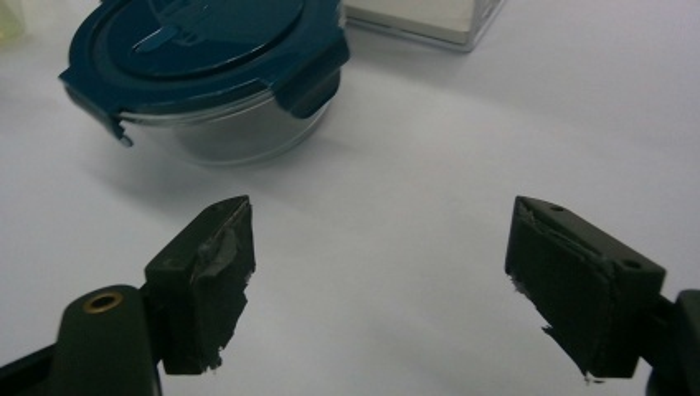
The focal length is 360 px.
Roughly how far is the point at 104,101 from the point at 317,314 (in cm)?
14.0

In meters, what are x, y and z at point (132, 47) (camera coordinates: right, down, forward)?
(-0.113, -0.079, 0.186)

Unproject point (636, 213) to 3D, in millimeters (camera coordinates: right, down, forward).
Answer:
(144, 8, 178)

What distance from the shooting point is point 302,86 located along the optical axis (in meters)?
0.173

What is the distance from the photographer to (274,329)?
16.5cm

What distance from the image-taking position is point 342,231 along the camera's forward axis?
19.0 centimetres

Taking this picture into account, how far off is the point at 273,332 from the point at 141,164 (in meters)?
0.147

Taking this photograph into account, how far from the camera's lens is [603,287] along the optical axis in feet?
0.216

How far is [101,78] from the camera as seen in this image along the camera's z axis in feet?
0.572

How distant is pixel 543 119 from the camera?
0.715 feet

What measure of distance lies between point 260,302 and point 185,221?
0.224 ft

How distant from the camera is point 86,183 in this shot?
22.7 cm

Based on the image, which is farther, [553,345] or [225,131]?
[225,131]

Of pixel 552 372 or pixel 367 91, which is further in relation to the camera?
pixel 367 91

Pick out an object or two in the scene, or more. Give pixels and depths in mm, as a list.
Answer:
- dark blue lid (205, 50): 178 mm

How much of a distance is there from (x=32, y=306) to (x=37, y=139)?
13.5 centimetres

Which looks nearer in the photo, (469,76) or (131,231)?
(131,231)

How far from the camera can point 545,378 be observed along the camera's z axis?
143 millimetres
